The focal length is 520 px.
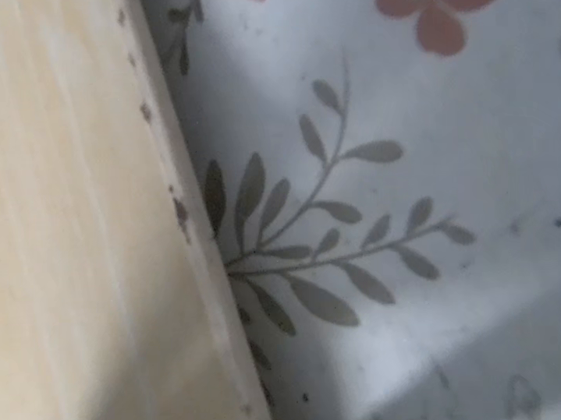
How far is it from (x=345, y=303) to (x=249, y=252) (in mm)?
19

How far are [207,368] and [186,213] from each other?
0.94 inches

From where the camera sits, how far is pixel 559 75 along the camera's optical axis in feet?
0.25

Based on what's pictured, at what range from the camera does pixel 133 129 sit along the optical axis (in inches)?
3.31

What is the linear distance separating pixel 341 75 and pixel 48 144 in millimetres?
50

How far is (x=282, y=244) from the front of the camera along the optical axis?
9.5 centimetres

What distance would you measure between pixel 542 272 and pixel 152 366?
61 millimetres

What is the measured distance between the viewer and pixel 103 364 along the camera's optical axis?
87mm

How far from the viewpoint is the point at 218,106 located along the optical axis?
0.313ft

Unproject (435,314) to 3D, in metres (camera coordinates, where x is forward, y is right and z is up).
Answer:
(0.086, 0.024, -0.016)

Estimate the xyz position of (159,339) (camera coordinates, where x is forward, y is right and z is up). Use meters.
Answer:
(0.085, -0.021, -0.020)

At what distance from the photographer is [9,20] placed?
0.09 meters

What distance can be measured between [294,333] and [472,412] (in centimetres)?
3.1

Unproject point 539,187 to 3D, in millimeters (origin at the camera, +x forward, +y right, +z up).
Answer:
(79, 36, 3)

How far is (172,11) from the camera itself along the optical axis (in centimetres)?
9.6

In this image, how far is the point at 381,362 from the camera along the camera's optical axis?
0.09 metres

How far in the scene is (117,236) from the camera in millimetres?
85
